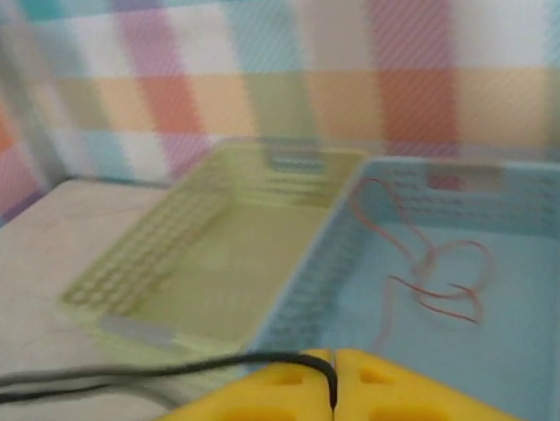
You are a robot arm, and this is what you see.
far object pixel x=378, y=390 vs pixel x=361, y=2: pixel x=361, y=2
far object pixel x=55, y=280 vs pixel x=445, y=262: pixel x=55, y=280
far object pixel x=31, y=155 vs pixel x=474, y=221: pixel x=31, y=155
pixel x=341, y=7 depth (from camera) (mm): 535
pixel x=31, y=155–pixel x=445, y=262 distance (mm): 716
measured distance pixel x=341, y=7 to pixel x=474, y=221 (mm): 262
